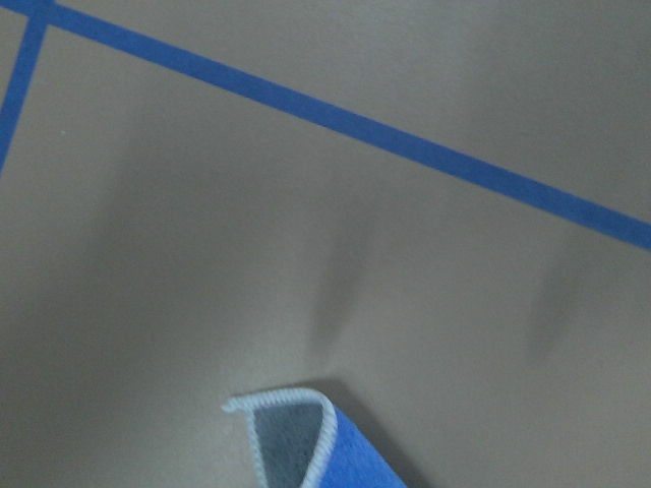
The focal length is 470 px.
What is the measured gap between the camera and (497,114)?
191 mm

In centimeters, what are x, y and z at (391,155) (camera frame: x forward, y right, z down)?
(19.6, 2.7, -3.6)

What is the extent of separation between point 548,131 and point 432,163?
47 millimetres

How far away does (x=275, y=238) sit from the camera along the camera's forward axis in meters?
0.20

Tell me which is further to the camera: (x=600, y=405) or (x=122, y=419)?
(x=122, y=419)

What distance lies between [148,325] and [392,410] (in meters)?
0.11

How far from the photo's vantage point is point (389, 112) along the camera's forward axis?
195 millimetres

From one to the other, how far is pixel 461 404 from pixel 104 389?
0.16 metres

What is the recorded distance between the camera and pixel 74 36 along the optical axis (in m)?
0.20

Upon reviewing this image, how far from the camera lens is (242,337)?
0.677ft

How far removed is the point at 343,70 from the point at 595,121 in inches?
4.06

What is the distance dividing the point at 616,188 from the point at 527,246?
0.136ft

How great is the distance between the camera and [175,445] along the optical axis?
213 millimetres

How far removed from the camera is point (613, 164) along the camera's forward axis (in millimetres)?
187

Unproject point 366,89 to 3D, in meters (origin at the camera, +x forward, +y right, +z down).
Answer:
(0.195, 0.017, -0.063)

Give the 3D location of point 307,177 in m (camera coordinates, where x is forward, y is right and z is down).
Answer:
(0.200, -0.008, -0.028)

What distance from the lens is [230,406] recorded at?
0.21m

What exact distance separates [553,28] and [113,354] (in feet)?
0.76

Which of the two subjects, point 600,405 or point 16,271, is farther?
point 16,271

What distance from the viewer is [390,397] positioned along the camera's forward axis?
20.2cm
